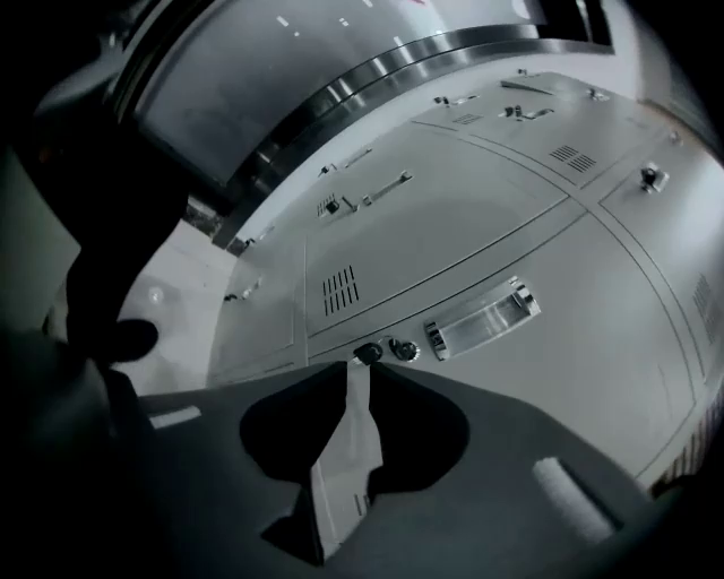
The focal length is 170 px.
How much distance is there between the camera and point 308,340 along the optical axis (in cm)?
23.8

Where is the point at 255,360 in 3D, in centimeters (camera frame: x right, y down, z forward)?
(-21.1, 14.5, 28.8)

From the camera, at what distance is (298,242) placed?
40.1 cm

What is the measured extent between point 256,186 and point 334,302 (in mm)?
604

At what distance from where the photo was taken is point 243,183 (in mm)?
571

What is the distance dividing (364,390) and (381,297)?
0.351ft

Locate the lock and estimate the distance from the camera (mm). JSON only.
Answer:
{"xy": [406, 351], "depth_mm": 159}

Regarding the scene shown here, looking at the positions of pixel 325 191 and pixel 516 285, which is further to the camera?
pixel 325 191

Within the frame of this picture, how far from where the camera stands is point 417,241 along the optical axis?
0.213 m

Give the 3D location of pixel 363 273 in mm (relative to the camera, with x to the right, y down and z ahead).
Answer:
(2, -19, 239)

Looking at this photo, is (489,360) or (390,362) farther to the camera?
(390,362)

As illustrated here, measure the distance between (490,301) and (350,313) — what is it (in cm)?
16.0

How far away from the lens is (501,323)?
0.410 feet

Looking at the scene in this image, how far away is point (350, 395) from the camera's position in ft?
0.561

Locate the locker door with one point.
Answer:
(589, 372)

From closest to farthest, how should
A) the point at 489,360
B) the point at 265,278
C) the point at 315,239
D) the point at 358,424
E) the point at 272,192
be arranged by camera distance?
1. the point at 489,360
2. the point at 358,424
3. the point at 315,239
4. the point at 265,278
5. the point at 272,192

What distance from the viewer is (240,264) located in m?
0.635

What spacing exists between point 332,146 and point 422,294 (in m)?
0.613

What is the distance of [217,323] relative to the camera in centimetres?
50.5
